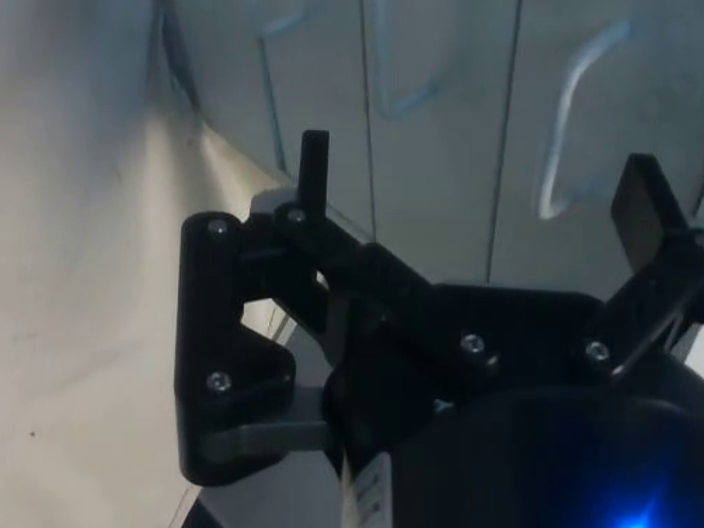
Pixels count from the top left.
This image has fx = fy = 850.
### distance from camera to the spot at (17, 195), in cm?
The depth is 48.9 cm.

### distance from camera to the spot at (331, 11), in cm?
The depth is 35.9 cm.

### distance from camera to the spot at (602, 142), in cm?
The depth is 27.9 cm.

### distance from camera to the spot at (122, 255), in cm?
The depth is 56.9 cm.

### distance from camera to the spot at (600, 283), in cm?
The depth is 32.3 cm.

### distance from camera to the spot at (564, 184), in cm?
The depth is 30.0 cm.

